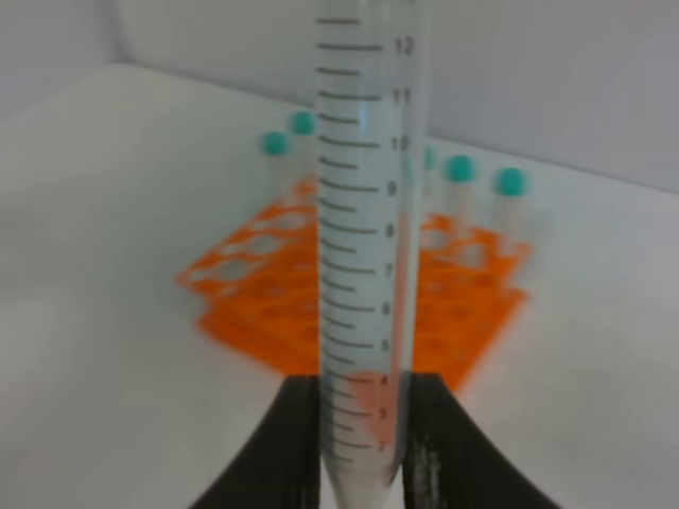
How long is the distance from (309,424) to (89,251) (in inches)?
21.36

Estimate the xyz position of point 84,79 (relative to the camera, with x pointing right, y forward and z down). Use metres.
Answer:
(-0.342, 0.868, -0.235)

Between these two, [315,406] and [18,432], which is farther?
[18,432]

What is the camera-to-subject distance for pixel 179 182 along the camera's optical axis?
66.2 cm

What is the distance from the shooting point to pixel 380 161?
0.310 feet

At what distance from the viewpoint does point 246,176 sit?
661 millimetres

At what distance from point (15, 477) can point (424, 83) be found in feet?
1.640

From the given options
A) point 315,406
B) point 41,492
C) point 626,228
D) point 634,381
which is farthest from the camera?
point 626,228

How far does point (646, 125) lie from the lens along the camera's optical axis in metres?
0.568

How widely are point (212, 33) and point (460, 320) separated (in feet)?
1.740

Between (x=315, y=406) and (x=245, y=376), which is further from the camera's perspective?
(x=245, y=376)

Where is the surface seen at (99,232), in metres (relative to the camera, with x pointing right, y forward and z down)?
(-0.227, 0.608, -0.021)

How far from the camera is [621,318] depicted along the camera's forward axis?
1.574 feet

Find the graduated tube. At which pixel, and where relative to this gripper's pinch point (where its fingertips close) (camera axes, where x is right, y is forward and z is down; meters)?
(366, 243), offset (0.001, -0.022, -0.032)

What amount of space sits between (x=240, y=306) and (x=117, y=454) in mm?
364

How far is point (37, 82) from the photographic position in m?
0.832

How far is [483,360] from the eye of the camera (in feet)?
1.503

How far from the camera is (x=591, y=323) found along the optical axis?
477 millimetres
